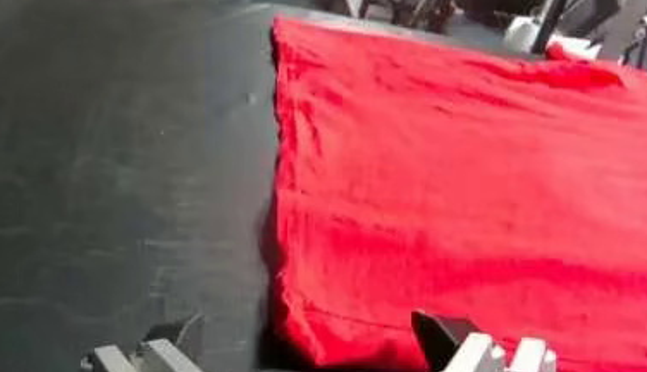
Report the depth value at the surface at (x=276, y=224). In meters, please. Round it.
approximately 0.30 m
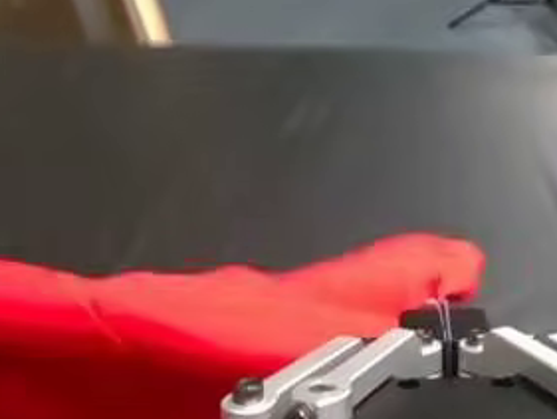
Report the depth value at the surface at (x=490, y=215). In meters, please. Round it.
approximately 0.36 m
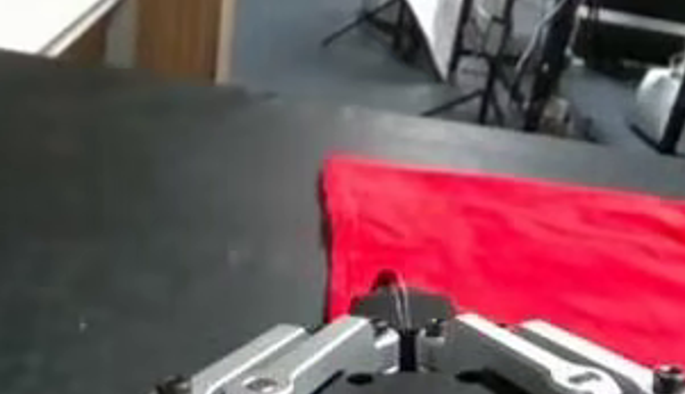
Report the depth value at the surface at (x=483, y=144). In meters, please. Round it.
approximately 0.57 m
